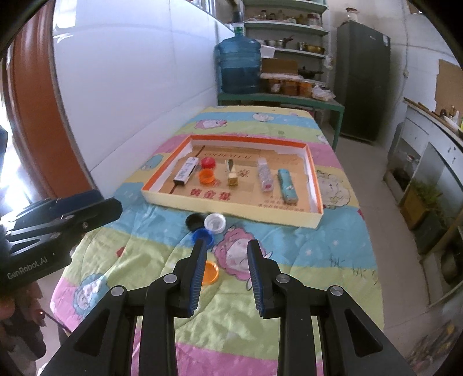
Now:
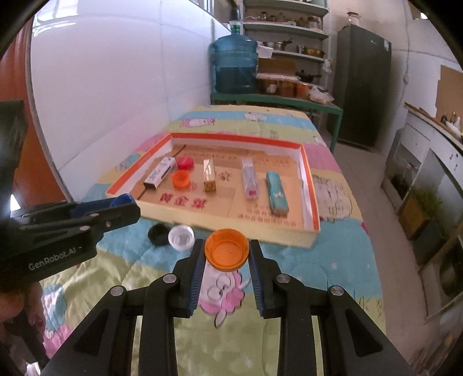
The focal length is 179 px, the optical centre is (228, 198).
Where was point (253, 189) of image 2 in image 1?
[269, 183]
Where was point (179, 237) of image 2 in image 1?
[212, 223]
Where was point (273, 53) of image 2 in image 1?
[275, 52]
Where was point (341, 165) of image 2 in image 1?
[344, 159]
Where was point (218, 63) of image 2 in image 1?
[223, 64]
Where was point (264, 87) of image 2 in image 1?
[268, 87]
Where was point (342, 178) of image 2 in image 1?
[342, 172]
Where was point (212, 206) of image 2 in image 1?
[235, 198]
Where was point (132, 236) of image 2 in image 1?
[171, 225]
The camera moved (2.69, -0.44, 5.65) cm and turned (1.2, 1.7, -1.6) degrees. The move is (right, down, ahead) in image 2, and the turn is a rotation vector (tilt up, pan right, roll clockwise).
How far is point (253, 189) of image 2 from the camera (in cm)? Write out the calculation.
In image 1: (269, 183)
Lens distortion: small
With the camera's turn undone = (269, 183) rotated by (-1.2, -1.7, 1.6) degrees = (264, 188)
Shift in x = 264 − 253 = 11 px
Pixels from centre = 264 − 228 = 36 px
Depth = (focal length × move right − pixels from centre × move ahead) ÷ shift = (179 × 2.69 − 36 × 5.65) ÷ 11 = (481.51 − 203.4) ÷ 11 = 278.11 ÷ 11 = 25.3 cm
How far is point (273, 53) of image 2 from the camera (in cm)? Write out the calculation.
In image 1: (275, 52)
Lens distortion: too large to triangulate
Estimated depth ≈ 151.8 cm
